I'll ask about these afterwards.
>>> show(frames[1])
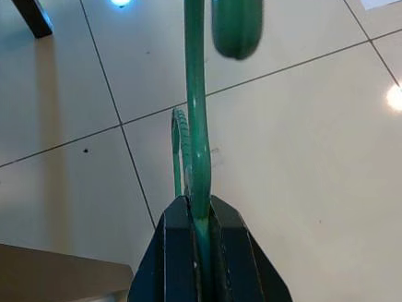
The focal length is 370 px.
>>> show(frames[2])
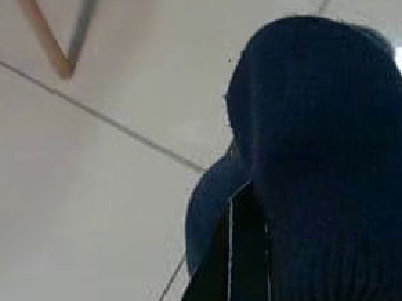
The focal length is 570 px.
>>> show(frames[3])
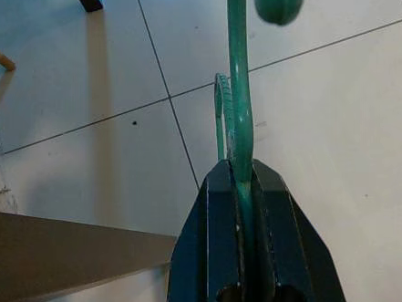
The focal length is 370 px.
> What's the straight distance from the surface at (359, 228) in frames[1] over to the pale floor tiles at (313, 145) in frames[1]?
That's roughly 6.9 in.
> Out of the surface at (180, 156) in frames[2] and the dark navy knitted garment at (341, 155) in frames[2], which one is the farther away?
The surface at (180, 156) in frames[2], I'd say.
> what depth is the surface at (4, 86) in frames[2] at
Roughly 37.5 in.
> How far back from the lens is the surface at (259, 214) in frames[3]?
Estimated at 3.2 in.
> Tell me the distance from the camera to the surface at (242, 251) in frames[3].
2.9 in, roughly.
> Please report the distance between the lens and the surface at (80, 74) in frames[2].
Roughly 36.1 in.
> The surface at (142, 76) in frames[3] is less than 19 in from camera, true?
no
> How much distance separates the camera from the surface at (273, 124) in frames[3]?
Close to 28.9 in.
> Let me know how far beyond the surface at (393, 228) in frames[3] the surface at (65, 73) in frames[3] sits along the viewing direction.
It's 7.2 in deeper.
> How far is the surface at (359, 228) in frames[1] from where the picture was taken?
It's roughly 27.3 in from the lens.
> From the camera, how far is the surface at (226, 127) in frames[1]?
30.2 in from the camera.
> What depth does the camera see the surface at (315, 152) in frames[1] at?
29.7 in.
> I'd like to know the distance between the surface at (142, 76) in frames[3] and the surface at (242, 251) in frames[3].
Best guess: 30.3 in.
